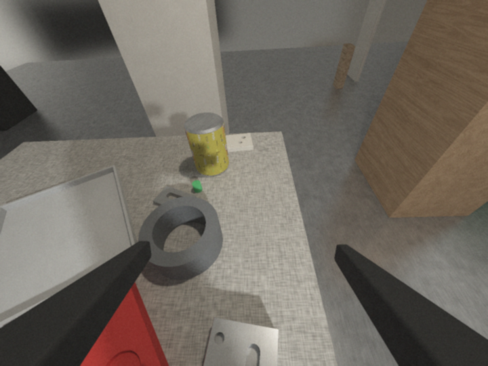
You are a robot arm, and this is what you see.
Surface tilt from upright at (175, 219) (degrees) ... 0
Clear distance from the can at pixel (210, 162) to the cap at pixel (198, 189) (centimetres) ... 3.0
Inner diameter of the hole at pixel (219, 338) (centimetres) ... 1.1
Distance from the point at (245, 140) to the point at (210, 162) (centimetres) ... 13.5
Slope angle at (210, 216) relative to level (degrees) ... 0
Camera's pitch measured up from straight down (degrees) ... 44
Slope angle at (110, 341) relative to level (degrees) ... 0
